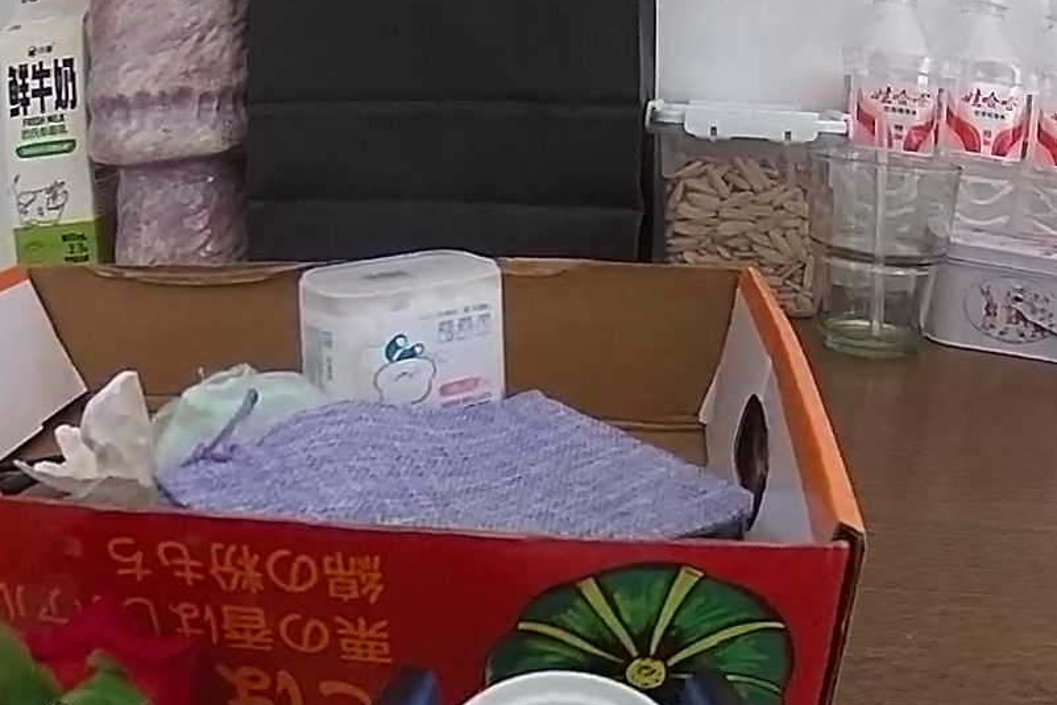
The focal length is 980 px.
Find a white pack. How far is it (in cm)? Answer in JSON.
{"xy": [402, 327], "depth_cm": 29.5}
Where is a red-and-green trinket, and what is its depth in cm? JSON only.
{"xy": [73, 683], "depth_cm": 16.6}
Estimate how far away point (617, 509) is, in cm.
25.8
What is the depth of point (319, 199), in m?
0.588
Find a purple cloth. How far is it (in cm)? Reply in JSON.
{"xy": [455, 465], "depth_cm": 27.7}
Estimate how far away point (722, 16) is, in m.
0.607
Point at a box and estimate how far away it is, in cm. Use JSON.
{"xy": [349, 604], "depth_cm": 18.3}
